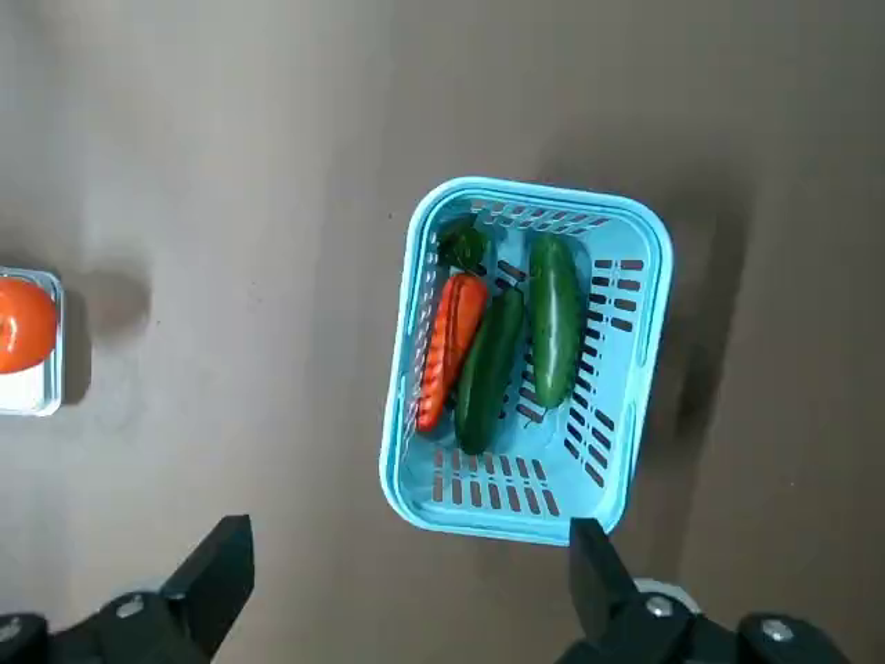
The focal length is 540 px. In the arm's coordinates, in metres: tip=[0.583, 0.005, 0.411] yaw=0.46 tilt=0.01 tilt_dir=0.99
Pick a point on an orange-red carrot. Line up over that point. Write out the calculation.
Orange-red carrot: pixel (447, 345)
Where the gripper would land: (434, 347)
Offset right in the image ≈ 0.013 m
Offset up in the image ≈ 0.003 m
Image right, in the arm's axes = (cos(yaw), sin(yaw)) = (cos(0.46), sin(0.46)) = (0.896, 0.444)
Image up, in the arm's axes = (-sin(yaw), cos(yaw)) = (-0.444, 0.896)
Move = offset right * image right + offset up * image up = 0.013 * (0.896, 0.444) + 0.003 * (-0.444, 0.896) = (0.010, 0.008) m
Target = tip + move = (0.583, 0.005) + (0.010, 0.008) = (0.593, 0.013) m
Length of the move = sqrt(0.010^2 + 0.008^2) = 0.013 m
Already lined up (within 0.02 m)? 0.013 < 0.02, so yes
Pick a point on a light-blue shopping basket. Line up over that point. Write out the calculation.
Light-blue shopping basket: pixel (497, 490)
Where the gripper would land: (434, 347)
Offset right in the image ≈ 0.055 m
Offset up in the image ≈ -0.125 m
Image right, in the arm's axes = (cos(yaw), sin(yaw)) = (cos(0.46), sin(0.46)) = (0.896, 0.444)
Image up, in the arm's axes = (-sin(yaw), cos(yaw)) = (-0.444, 0.896)
Move = offset right * image right + offset up * image up = 0.055 * (0.896, 0.444) + (-0.125) * (-0.444, 0.896) = (0.105, -0.088) m
Target = tip + move = (0.583, 0.005) + (0.105, -0.088) = (0.688, -0.083) m
Length of the move = sqrt(0.105^2 + (-0.088)^2) = 0.137 m
Already lined up (within 0.02 m)? 0.137 >= 0.02, so no
